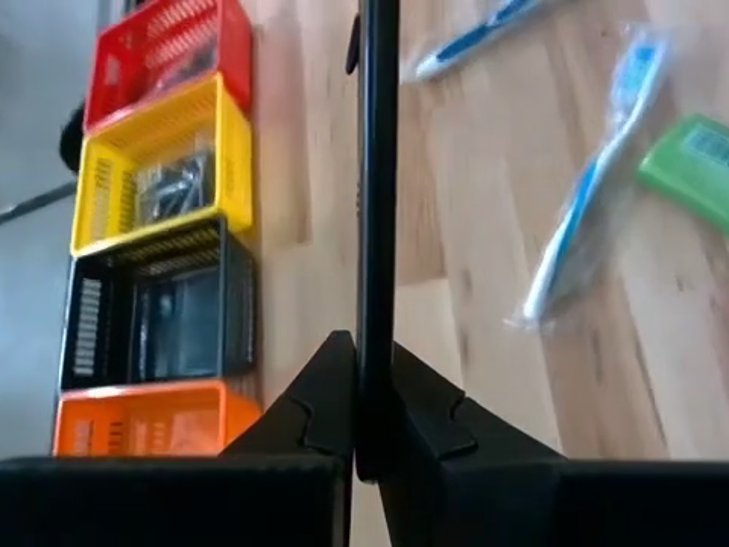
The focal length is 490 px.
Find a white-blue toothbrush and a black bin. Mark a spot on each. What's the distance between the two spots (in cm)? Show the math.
White-blue toothbrush: at (640, 75), depth ≈ 25.9 cm
Black bin: at (160, 312), depth ≈ 40.6 cm
Gap across the image ≈ 33.0 cm
Depth gap = 40.6 - 25.9 = 14.7 cm
Total distance = sqrt(gap across the image^2 + depth gap^2) = sqrt(33.0^2 + 14.7^2) = 36.1 cm
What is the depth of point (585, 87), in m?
0.283
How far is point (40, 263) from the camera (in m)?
2.086
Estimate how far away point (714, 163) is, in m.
0.221
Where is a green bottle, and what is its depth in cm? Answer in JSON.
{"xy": [711, 167], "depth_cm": 22.1}
